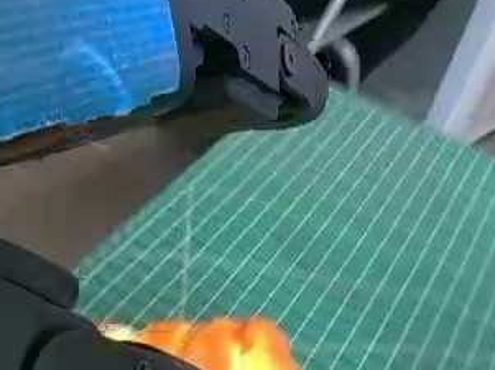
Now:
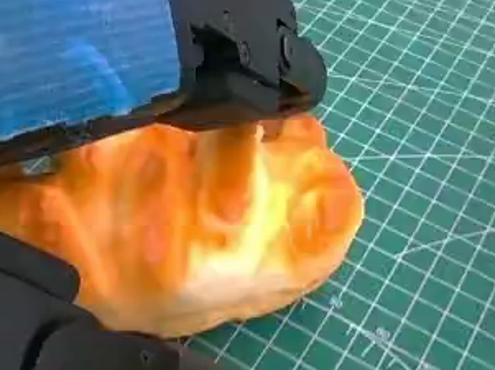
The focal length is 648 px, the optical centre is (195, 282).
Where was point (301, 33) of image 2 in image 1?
[269, 234]
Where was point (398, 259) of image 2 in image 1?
out of view
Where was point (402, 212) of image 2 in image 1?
out of view
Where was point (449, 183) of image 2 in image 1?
out of view
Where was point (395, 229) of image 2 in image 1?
out of view
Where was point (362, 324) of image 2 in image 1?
out of view
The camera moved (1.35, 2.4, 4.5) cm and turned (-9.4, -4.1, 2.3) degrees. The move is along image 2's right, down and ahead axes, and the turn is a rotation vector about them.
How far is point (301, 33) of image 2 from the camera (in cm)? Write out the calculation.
Match in image 1: (269, 234)
Lens distortion: small
With the camera's turn undone = (269, 234) rotated by (9.4, 4.1, -2.3) degrees = (315, 120)
Parallax in y = 120 - 33 = 87 px
Pixels from centre = 120 - 282 = -162 px
Depth = (focal length × move down - pixels from centre × move ahead) / parallax = (648 × 2.4 - (-162) × 4.5) / 87 = (1555.2 - (-729)) / 87 = 2284.2 / 87 = 26.3 cm
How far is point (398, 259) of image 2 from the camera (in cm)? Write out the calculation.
Match in image 1: out of view, so can't triangulate
Estimated depth ≈ 20.1 cm
